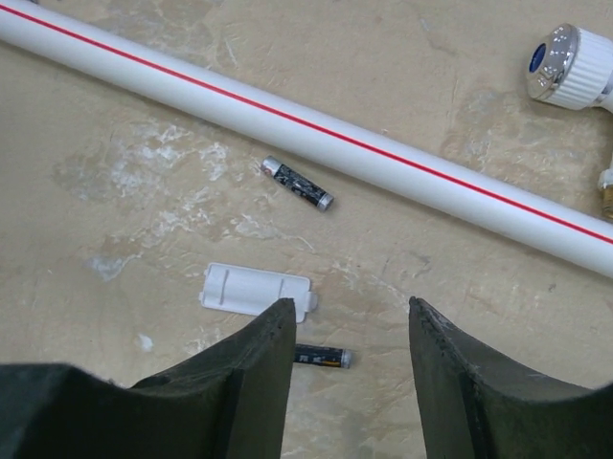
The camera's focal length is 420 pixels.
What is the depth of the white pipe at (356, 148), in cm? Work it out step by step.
Actual size: about 2.3 cm
Edges: (347, 173), (364, 130)
Apparent size = sqrt((364 - 347)^2 + (173 - 130)^2) = 46 px
Distance from the camera = focal length * actual size / apparent size = 420 * 2.3 / 46 = 21.0 cm
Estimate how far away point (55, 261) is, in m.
0.224
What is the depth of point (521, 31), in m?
0.241
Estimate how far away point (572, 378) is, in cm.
21.5
